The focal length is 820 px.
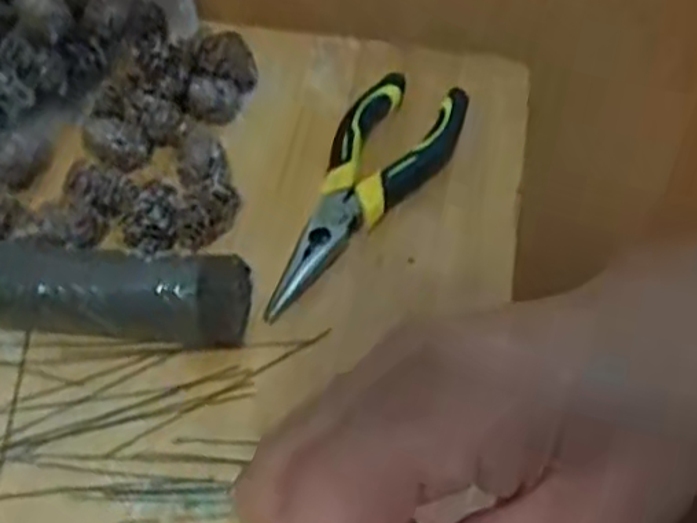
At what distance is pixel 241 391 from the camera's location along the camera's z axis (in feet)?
1.069

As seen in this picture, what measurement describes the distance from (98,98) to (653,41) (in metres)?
0.406

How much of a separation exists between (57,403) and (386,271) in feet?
0.472

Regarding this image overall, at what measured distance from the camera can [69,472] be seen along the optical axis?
0.302m

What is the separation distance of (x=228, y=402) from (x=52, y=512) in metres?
0.072

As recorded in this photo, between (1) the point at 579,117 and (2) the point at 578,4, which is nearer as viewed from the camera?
(2) the point at 578,4

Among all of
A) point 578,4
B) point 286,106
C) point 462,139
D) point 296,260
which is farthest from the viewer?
point 578,4

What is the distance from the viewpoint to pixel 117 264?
13.12 inches

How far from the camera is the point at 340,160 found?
0.392 m

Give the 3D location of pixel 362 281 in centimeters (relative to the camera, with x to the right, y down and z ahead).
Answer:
(0.6, 0.9, 35.6)

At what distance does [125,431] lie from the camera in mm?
314

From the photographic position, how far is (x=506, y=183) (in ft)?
1.316

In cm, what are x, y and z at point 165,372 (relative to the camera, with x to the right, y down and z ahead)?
(-7.2, 4.4, 33.1)

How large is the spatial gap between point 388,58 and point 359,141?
7.6 cm

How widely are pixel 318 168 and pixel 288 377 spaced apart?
113mm

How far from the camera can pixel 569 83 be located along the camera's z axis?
2.300ft

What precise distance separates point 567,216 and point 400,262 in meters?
0.580

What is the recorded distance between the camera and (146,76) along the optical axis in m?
0.410

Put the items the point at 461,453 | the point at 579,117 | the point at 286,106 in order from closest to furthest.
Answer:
the point at 461,453, the point at 286,106, the point at 579,117

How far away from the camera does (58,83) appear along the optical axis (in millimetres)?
412

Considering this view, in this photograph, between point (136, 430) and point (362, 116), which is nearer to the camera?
point (136, 430)

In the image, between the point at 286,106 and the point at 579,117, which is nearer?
the point at 286,106

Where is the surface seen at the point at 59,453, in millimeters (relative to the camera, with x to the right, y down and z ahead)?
(-106, 70, 308)
